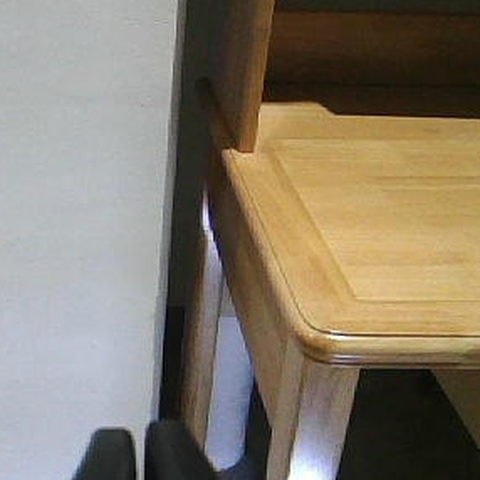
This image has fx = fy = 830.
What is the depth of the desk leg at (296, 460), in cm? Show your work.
True size: about 4.9 cm
Endpoints: (268, 454), (335, 469)
Size in the image = sqrt((335 - 268)^2 + (469 - 454)^2) = 69 px
Depth = focal length * true size / size in the image = 830 * 4.9 / 69 = 58.9 cm
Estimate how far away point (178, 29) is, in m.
0.69
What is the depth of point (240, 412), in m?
1.27
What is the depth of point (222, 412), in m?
1.25
